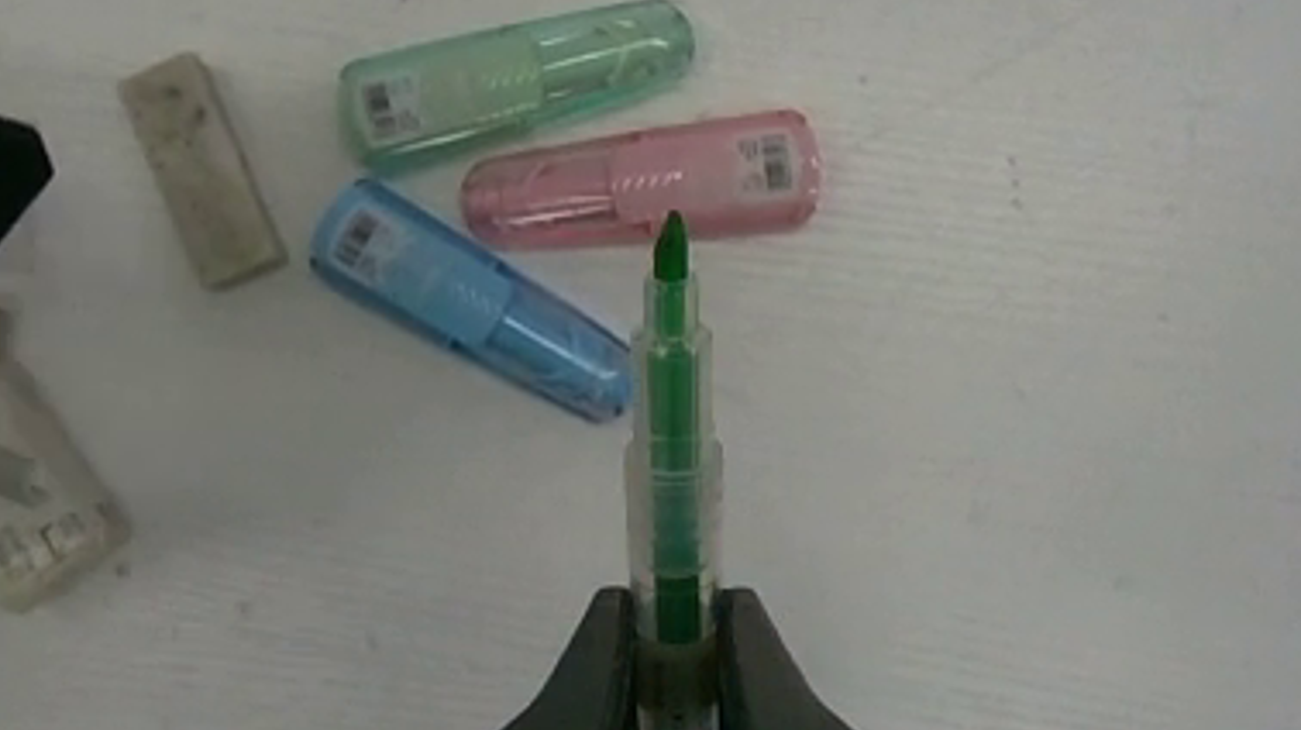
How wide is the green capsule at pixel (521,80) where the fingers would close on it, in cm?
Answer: 2.5
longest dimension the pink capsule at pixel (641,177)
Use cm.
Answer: 8.5
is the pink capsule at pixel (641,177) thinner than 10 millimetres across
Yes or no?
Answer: No.
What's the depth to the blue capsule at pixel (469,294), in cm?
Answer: 31.9
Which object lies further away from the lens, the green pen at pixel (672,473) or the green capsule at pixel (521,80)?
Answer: green capsule
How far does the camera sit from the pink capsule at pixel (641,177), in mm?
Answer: 318
